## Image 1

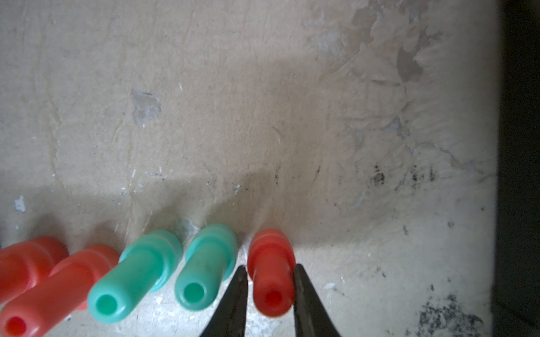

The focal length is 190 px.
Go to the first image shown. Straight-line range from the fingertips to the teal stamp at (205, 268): 0.034 m.
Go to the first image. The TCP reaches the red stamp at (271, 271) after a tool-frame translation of 0.001 m to the right, 0.012 m up and 0.006 m back.
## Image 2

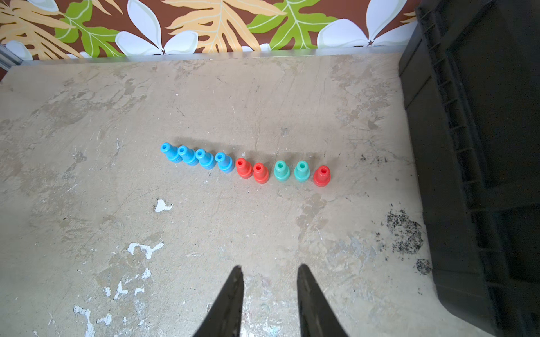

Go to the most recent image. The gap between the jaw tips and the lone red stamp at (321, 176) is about 0.203 m.
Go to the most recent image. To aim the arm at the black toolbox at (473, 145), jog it 0.205 m to the right and 0.021 m up.
